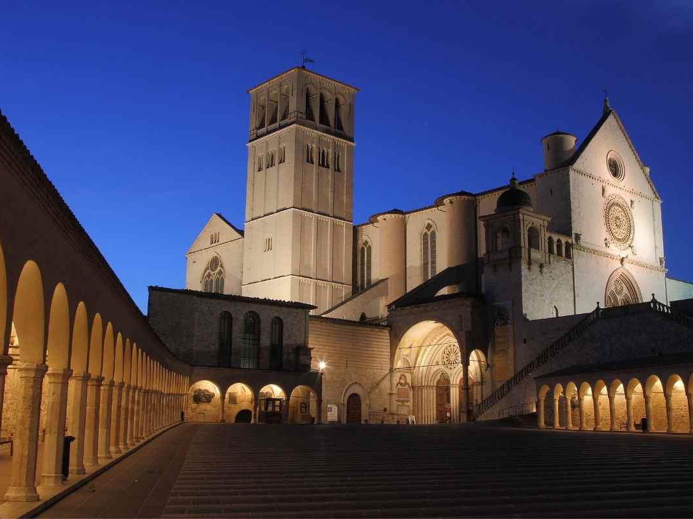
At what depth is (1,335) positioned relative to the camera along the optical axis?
978 cm

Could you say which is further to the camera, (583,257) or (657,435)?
(583,257)

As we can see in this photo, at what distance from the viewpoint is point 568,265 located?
51822mm

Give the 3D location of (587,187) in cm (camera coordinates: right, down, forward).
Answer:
(1609, -479, 5485)

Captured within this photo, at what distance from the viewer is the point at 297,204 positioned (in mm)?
66018

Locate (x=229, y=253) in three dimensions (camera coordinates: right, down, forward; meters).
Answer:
(-10.41, -0.49, 73.76)

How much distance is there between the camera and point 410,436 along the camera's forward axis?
26.8 metres

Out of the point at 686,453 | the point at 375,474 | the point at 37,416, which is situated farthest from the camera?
the point at 686,453

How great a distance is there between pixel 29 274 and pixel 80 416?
4.80 meters

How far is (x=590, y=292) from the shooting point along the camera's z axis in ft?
174

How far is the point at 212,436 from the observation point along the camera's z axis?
26345 mm

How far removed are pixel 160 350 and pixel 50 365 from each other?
19.3 metres

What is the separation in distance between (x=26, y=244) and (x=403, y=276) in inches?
2151

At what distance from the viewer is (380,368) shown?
55343 mm

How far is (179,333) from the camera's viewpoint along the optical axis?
46361 millimetres

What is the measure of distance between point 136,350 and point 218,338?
2378cm

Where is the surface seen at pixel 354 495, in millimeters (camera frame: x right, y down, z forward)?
(114, 3462, 12070)

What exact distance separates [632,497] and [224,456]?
9.54 meters

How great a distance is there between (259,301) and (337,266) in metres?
18.8

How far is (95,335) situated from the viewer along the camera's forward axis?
54.7 ft

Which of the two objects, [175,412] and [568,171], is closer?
[175,412]

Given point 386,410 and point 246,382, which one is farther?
point 386,410

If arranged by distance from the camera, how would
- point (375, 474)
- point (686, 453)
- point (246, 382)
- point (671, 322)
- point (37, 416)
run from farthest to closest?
point (246, 382)
point (671, 322)
point (686, 453)
point (375, 474)
point (37, 416)
